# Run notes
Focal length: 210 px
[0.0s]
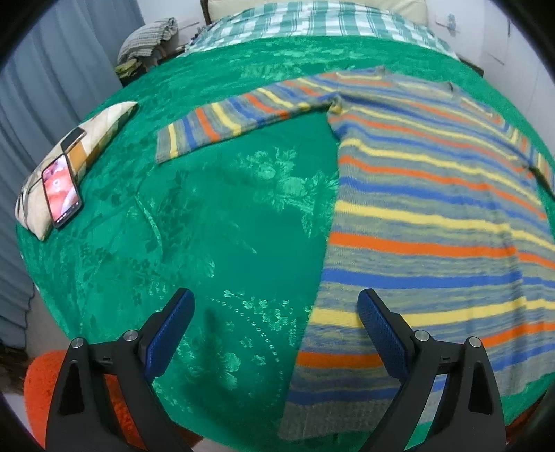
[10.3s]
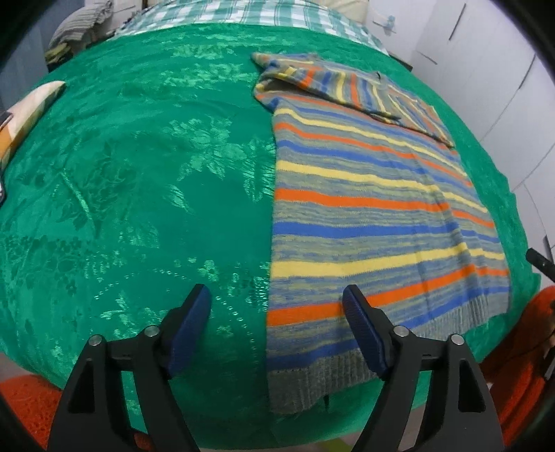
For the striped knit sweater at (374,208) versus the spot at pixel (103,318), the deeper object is the striped knit sweater at (374,208).
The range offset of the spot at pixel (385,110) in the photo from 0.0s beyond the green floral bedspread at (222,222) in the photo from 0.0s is 2.1 inches.
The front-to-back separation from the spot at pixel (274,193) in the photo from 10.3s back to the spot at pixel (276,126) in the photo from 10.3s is 1.5 inches.
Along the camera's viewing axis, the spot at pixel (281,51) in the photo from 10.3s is 14.4 inches out.
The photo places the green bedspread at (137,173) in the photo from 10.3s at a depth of 6.1 inches.
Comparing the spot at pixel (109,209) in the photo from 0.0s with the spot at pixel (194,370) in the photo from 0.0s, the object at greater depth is the spot at pixel (109,209) in the photo from 0.0s.
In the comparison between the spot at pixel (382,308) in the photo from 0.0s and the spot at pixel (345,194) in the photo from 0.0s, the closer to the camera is the spot at pixel (382,308) in the photo from 0.0s.
